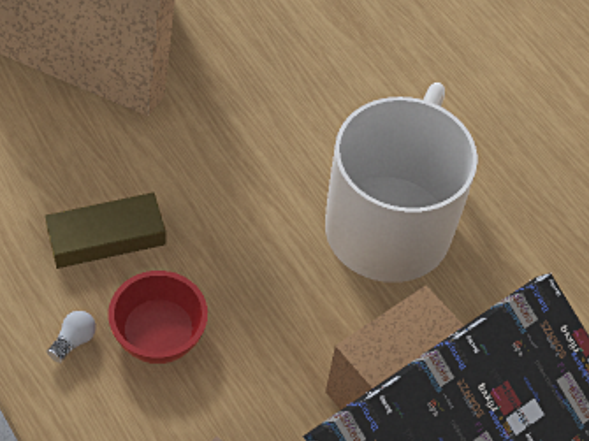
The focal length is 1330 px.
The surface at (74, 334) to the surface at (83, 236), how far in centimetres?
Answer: 7
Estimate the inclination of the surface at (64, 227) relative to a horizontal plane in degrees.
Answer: 0
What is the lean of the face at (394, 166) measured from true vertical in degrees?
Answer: 2
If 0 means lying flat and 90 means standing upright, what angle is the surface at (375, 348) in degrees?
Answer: 0
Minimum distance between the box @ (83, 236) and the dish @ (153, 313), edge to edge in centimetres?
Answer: 3
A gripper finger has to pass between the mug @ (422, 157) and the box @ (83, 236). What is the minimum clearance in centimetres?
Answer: 10
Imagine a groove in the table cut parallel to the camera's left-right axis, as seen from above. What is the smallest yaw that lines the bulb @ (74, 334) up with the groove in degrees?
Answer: 57
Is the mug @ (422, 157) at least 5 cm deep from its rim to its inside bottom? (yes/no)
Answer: yes
